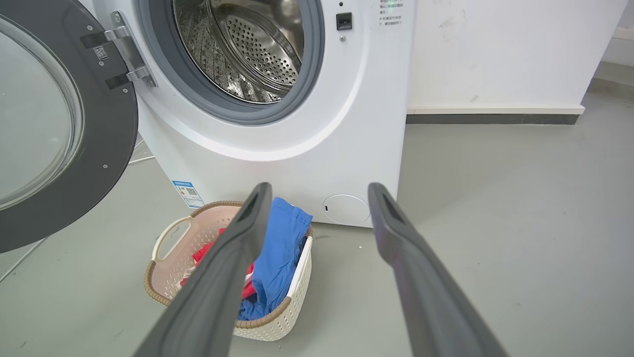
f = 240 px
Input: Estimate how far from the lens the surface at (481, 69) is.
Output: 33.1 inches
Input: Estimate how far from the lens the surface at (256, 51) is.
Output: 30.3 inches
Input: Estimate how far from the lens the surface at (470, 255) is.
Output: 21.9 inches
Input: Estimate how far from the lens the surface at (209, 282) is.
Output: 2.7 inches
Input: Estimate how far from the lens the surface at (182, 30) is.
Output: 20.1 inches
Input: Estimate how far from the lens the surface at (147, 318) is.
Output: 21.3 inches
